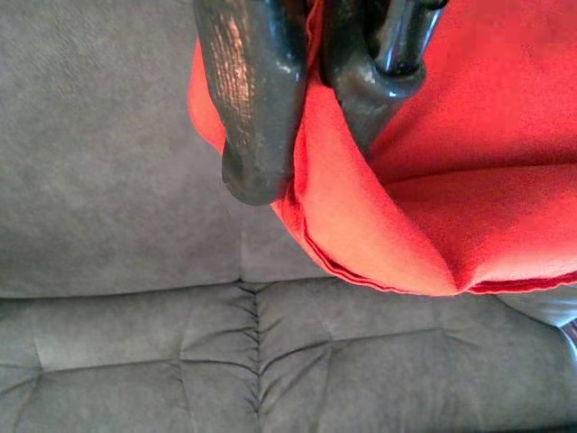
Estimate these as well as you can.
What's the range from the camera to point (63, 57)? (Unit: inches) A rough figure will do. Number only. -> 13
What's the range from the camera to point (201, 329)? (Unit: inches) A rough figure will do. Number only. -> 27
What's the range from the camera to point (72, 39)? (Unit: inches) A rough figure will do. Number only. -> 13
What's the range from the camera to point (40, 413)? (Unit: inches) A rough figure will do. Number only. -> 23
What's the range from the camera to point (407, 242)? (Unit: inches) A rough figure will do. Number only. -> 3
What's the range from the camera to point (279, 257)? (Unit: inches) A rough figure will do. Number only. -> 25
